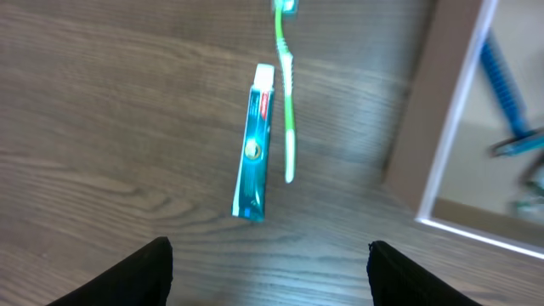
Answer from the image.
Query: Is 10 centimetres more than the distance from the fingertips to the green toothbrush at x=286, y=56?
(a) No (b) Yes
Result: a
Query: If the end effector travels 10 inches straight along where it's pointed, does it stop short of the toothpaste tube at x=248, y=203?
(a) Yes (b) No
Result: b
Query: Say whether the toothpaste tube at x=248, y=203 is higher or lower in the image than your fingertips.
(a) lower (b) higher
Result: b
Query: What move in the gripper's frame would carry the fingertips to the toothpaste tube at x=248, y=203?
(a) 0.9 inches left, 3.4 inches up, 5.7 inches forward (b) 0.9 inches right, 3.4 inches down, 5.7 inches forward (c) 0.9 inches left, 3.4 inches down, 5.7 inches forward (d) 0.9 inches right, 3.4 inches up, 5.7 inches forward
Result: c
